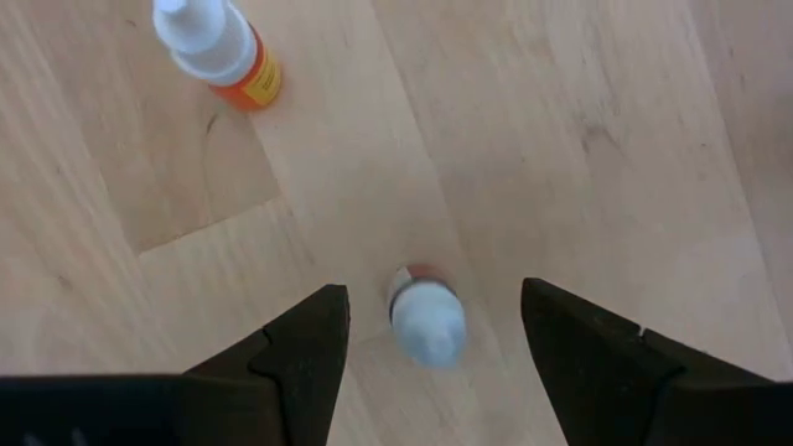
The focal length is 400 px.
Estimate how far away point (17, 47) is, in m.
0.115
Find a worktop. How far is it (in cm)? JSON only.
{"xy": [581, 138], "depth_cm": 12.5}
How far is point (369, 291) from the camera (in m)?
0.123
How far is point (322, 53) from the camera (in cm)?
11.9
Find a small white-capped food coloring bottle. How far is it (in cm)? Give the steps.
Location: (426, 319)
Opposite edges: (389, 315), (465, 315)
Apparent span = 465 - 389 = 76 px
Real span: about 1.8 cm
Distance from the camera = focal length * real span / apparent span = 400 * 1.8 / 76 = 9.5 cm
